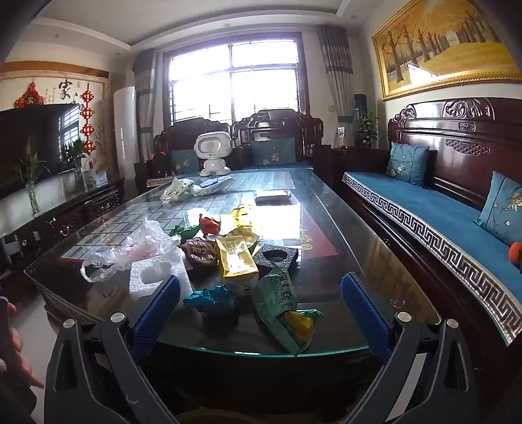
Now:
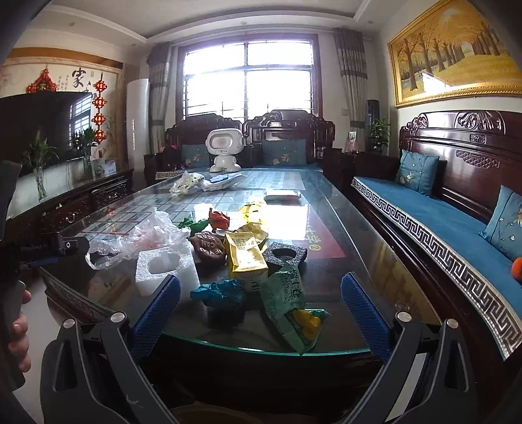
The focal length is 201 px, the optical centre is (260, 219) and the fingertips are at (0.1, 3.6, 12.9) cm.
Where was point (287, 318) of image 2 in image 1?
[279, 320]
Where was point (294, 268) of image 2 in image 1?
[283, 270]
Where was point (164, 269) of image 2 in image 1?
[157, 278]
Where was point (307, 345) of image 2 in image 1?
[301, 346]
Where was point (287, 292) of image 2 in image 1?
[278, 295]
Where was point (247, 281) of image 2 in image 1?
[238, 285]
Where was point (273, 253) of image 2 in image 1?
[265, 255]
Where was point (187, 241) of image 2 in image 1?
[177, 249]
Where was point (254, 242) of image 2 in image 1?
[244, 245]
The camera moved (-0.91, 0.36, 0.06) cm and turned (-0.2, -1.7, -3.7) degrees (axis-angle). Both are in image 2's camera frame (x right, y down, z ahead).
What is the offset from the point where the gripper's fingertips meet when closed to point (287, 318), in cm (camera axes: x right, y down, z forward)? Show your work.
Match in image 1: (279, 320)
Lens distortion: small
Without the rotation = (279, 320) rotated by (0.2, 1.7, 3.7) degrees = (278, 321)
Disparity in x = 278 - 287 = -9 px, too small to triangulate
Estimated depth: about 18.4 cm
Right of the camera: about 2.8 cm
Down from the camera: about 10.0 cm
From the fingertips = (right, down, depth) - fingertips = (2.8, 10.0, 18.4) - (0.1, 3.6, 12.9) = (2.7, 6.4, 5.5) cm
Between the fingers? no
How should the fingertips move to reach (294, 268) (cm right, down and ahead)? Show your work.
Match in image 1: (283, 270)
Lens distortion: small
Without the rotation = (283, 270) rotated by (0.2, 1.7, 3.7) degrees = (286, 271)
Disparity in x = 286 - 294 = -8 px, too small to triangulate
Estimated depth: about 21.2 cm
Right of the camera: about 3.7 cm
Down from the camera: about 5.3 cm
From the fingertips = (right, down, depth) - fingertips = (3.7, 5.3, 21.2) - (0.1, 3.6, 12.9) = (3.6, 1.7, 8.3) cm
Between the fingers? no
